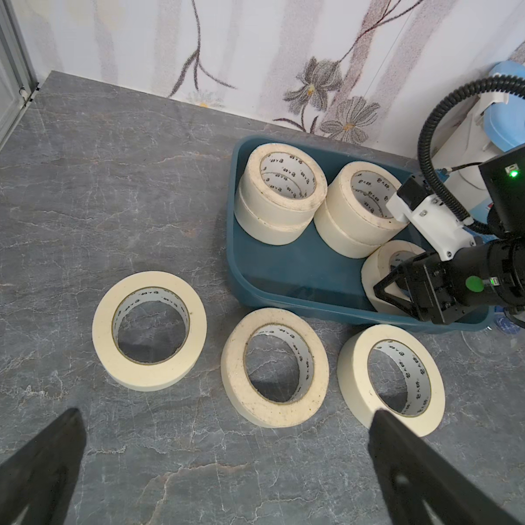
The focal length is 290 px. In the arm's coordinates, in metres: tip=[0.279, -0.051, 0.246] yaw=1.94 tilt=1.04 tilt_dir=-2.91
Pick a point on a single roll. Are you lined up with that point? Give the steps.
Single roll: at (387, 255)
Spot straight below the gripper: (170, 442)
Gap right in the image ≈ 0.276 m
Gap up in the image ≈ 0.213 m
Image right, in the arm's axes = (cos(yaw), sin(yaw)) = (cos(1.94), sin(1.94)) = (-0.361, 0.933)
Image up, in the arm's axes = (-sin(yaw), cos(yaw)) = (-0.933, -0.361)
Move = gap right * image right + gap up * image up = 0.276 * (-0.361, 0.933) + 0.213 * (-0.933, -0.361) = (-0.298, 0.181) m
Goal = tip + move = (0.279, -0.051) + (-0.298, 0.181) = (-0.019, 0.130) m
Distance to move = sqrt((-0.298)^2 + 0.181^2) = 0.349 m
Lined up (within 0.02 m)? 0.349 >= 0.02, so no
